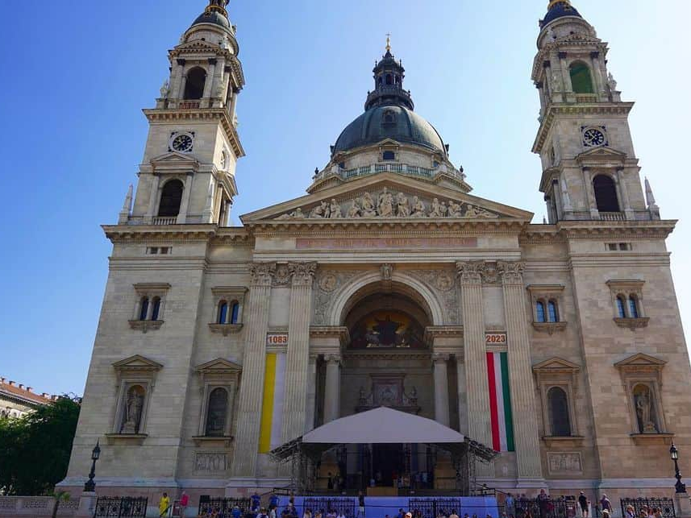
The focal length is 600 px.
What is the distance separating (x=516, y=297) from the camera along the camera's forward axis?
32.4 m

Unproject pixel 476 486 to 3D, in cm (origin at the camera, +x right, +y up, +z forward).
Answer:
(622, -1073, 2824)

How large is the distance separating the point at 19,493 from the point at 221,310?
23.3 m

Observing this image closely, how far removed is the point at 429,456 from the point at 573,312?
11.1 m

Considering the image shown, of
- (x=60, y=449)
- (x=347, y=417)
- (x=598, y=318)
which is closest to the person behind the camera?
(x=347, y=417)

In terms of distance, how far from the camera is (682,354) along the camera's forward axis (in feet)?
101

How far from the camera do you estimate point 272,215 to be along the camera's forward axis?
34882 mm

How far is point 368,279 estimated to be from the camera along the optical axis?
33776mm

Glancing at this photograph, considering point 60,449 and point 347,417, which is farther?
point 60,449

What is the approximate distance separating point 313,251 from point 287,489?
12.7 m

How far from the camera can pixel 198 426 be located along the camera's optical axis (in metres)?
31.4

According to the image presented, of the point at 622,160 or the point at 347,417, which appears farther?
the point at 622,160

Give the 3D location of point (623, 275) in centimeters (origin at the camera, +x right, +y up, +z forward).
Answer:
(1553, -95, 3283)

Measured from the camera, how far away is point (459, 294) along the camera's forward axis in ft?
108

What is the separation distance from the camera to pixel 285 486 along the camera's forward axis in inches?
1126

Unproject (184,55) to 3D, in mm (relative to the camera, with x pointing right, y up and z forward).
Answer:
(-11145, 14091, 42090)

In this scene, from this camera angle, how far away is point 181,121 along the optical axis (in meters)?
39.7

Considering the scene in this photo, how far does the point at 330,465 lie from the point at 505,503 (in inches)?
400

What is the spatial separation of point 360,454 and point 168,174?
2059 centimetres

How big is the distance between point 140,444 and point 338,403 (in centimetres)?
1005

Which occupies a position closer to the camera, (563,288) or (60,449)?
(563,288)

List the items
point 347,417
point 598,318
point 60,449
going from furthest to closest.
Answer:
point 60,449
point 598,318
point 347,417

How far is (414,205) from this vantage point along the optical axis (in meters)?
35.0
